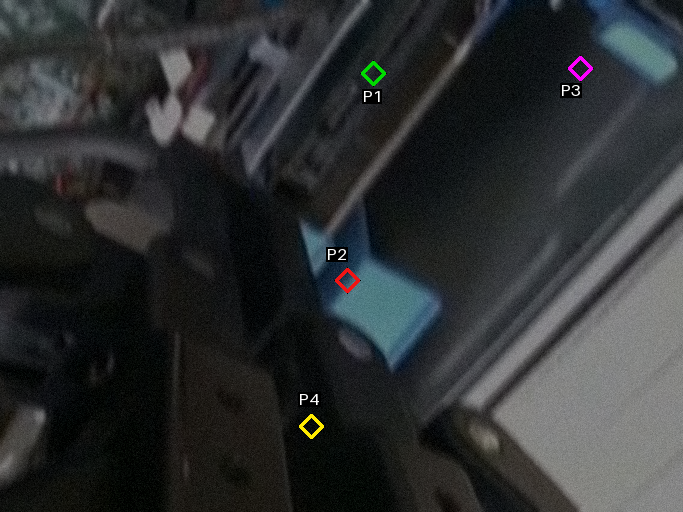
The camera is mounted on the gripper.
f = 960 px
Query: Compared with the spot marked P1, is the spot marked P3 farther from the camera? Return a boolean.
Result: true
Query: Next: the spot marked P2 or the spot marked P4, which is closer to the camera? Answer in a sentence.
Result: From the camera's viewpoint, the closer of the spot marked P2 and the spot marked P4 is the spot marked P4.
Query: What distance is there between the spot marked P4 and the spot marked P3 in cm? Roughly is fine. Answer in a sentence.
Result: The direct distance between the spot marked P4 and the spot marked P3 works out to 18 centimetres.
